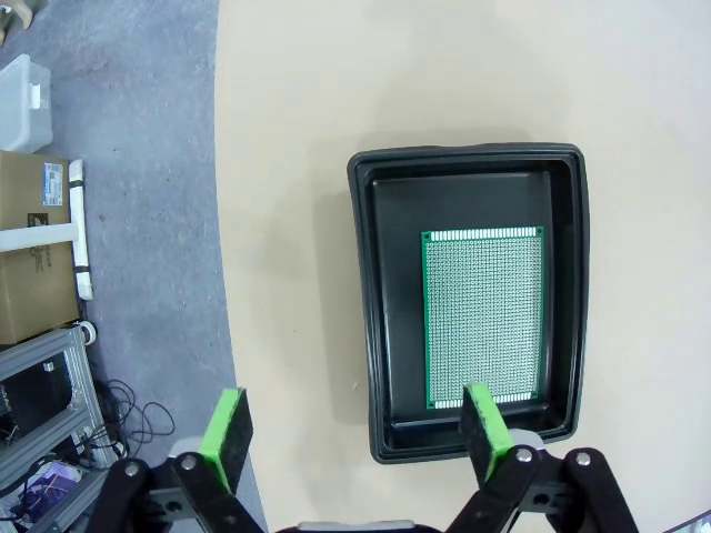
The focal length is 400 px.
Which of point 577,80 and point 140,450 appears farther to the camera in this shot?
point 140,450

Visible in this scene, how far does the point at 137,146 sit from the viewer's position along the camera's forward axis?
1.108 meters

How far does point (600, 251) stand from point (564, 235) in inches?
1.66

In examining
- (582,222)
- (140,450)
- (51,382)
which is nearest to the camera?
(582,222)

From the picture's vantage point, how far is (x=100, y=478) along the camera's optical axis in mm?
1144

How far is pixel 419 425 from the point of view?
0.847ft

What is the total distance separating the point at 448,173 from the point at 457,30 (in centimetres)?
9.9

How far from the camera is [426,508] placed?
0.901ft

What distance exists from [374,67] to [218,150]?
0.373 feet

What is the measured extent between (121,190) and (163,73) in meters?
0.402

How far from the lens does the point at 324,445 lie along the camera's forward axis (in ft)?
0.885

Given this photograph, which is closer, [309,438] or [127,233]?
[309,438]

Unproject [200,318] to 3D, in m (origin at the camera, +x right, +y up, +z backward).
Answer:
(-0.487, -0.145, -1.183)

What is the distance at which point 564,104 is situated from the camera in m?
0.224

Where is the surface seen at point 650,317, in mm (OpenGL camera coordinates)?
(220, -34, -241)

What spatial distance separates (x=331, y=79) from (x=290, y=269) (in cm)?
12.3

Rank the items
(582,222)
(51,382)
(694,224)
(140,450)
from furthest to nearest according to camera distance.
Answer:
1. (140,450)
2. (51,382)
3. (694,224)
4. (582,222)

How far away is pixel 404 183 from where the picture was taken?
0.775 ft

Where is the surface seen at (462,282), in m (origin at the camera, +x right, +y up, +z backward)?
(0.067, -0.007, -0.245)

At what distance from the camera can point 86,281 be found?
3.872 ft

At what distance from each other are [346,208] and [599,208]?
0.170 meters

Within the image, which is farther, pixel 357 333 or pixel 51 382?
pixel 51 382

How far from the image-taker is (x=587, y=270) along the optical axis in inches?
8.27
